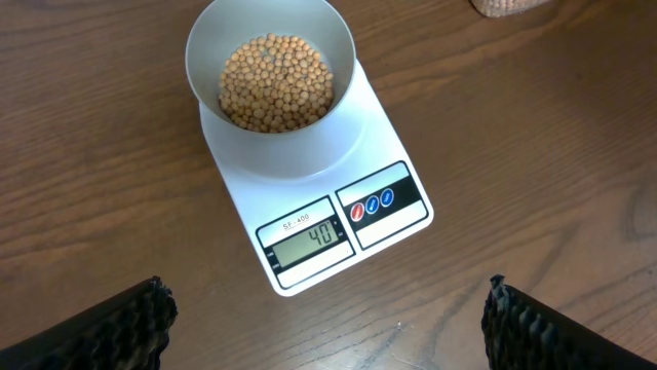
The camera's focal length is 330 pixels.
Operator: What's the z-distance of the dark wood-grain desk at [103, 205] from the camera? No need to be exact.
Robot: 29 centimetres
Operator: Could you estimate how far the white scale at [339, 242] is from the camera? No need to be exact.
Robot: 28 centimetres
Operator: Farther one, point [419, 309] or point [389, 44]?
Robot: Point [389, 44]
